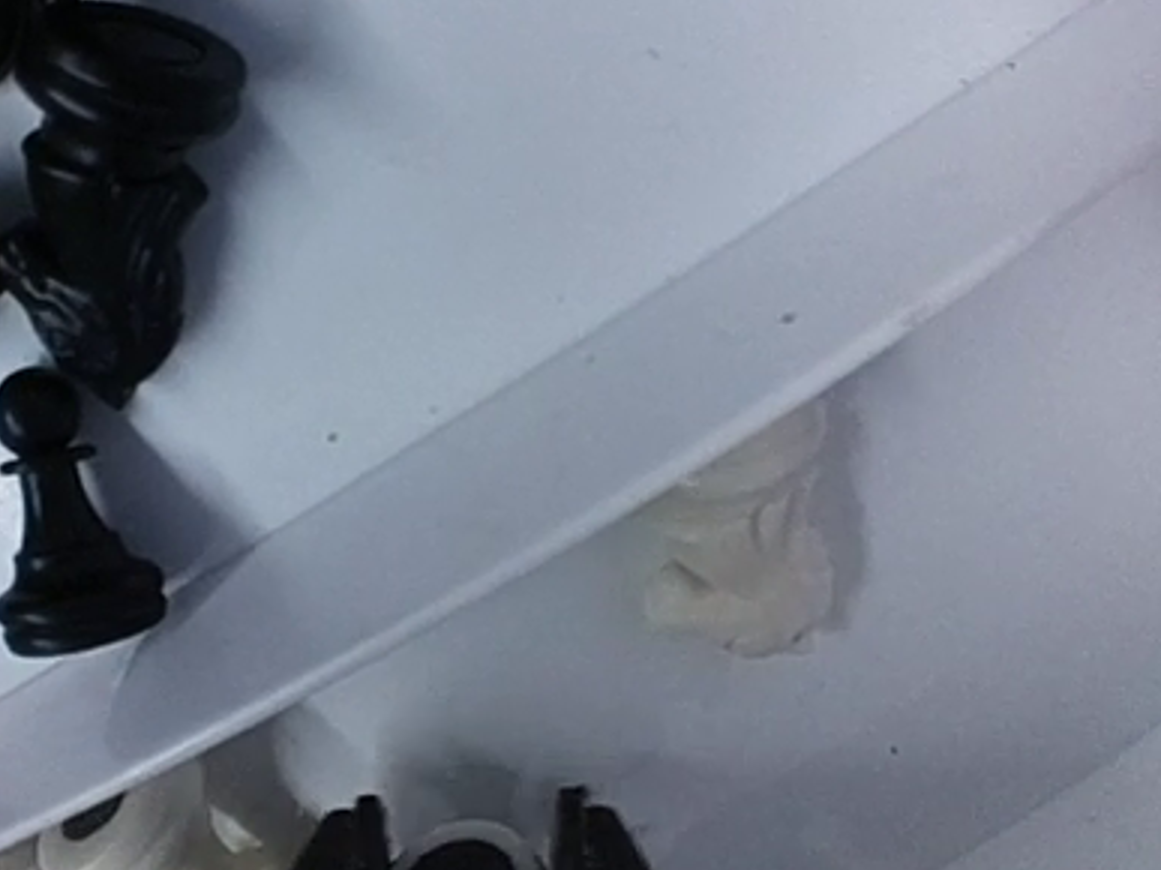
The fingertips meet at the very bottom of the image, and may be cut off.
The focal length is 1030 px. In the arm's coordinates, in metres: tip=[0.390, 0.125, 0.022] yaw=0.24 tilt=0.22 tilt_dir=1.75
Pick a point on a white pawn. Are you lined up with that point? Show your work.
White pawn: at (151, 844)
Going straight down, the gripper lands at: (470, 850)
Error right in the image ≈ -0.029 m
Error up in the image ≈ 0.007 m
Image right, in the arm's axes = (cos(yaw), sin(yaw)) = (cos(0.24), sin(0.24)) = (0.971, 0.238)
Image up, in the arm's axes = (-sin(yaw), cos(yaw)) = (-0.238, 0.971)
Move = error right × image right + error up × image up = -0.029 × (0.971, 0.238) + 0.007 × (-0.238, 0.971) = (-0.030, 0.000) m
Target = tip + move = (0.390, 0.125) + (-0.030, 0.000) = (0.360, 0.125) m
Length of the move = √((-0.030)² + 0.000²) = 0.030 m
Lined up (within 0.02 m)? 0.030 ≥ 0.02, so no
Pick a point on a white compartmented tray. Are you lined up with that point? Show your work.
White compartmented tray: at (691, 4)
Going straight down, the gripper lands at: (470, 850)
Error right in the image ≈ 0.018 m
Error up in the image ≈ 0.079 m
Image right, in the arm's axes = (cos(yaw), sin(yaw)) = (cos(0.24), sin(0.24)) = (0.971, 0.238)
Image up, in the arm's axes = (-sin(yaw), cos(yaw)) = (-0.238, 0.971)
Move = error right × image right + error up × image up = 0.018 × (0.971, 0.238) + 0.079 × (-0.238, 0.971) = (-0.001, 0.081) m
Target = tip + move = (0.390, 0.125) + (-0.001, 0.081) = (0.389, 0.206) m
Length of the move = √((-0.001)² + 0.081²) = 0.081 m
Lined up (within 0.02 m)? 0.081 ≥ 0.02, so no
